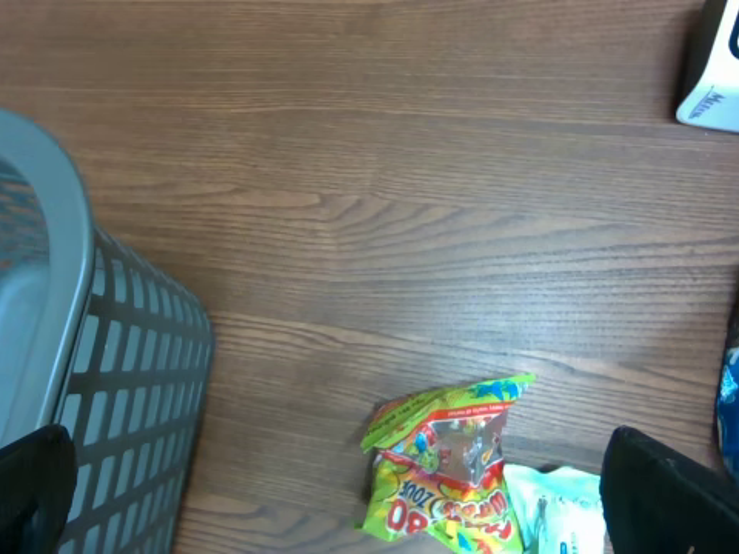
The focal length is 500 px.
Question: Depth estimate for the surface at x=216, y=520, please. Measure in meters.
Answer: 0.433 meters, roughly.

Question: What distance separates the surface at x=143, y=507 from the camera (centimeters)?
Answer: I'd estimate 32.6 centimeters.

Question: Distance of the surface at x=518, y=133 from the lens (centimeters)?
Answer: Depth: 47.6 centimeters.

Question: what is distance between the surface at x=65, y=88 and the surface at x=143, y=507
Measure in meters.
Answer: It's about 0.456 meters.

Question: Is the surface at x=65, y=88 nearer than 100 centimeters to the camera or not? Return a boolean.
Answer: True

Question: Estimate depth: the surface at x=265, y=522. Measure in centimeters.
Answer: 43.0 centimeters, roughly.

